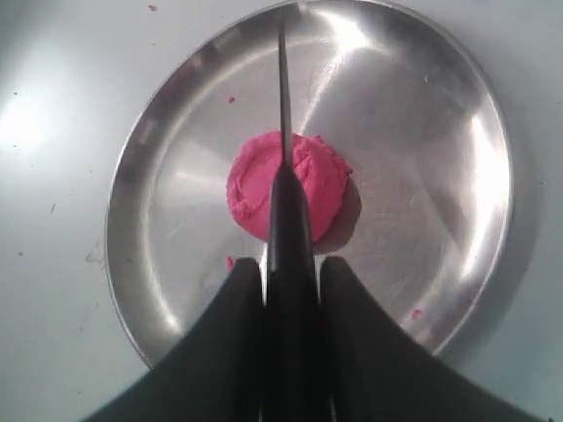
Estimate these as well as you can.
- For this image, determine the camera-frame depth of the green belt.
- I can't find the green belt in this picture.
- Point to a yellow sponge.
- I can't tell, because I don't see any yellow sponge.
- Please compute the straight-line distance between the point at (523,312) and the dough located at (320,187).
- Approximately 0.116 m.
